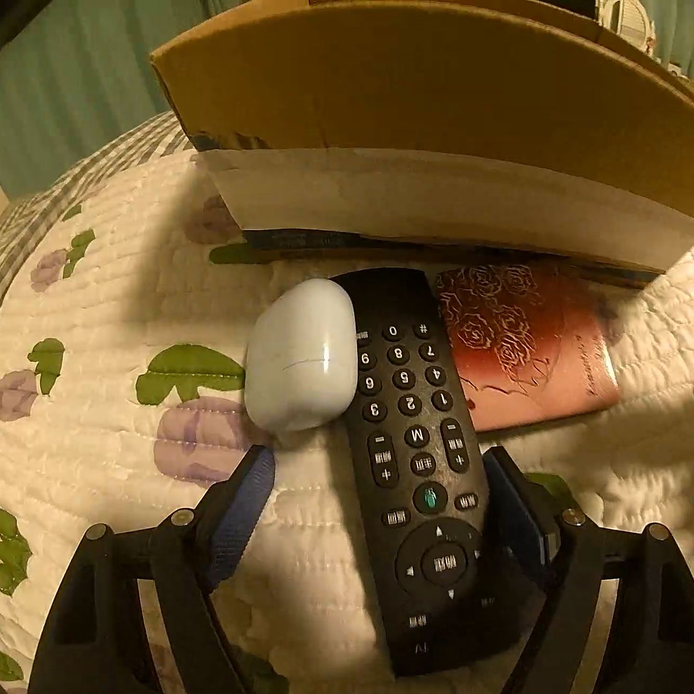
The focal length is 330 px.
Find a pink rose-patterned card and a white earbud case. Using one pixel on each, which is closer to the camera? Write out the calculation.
Pink rose-patterned card: at (529, 347), depth ≈ 10.7 cm
White earbud case: at (302, 355), depth ≈ 8.6 cm
Comparison: 8.6 < 10.7
Closer to the camera: white earbud case
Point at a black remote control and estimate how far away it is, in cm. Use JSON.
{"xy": [417, 459], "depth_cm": 8.9}
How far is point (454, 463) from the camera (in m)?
0.089
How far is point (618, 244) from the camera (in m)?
0.093
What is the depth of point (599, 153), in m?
0.060
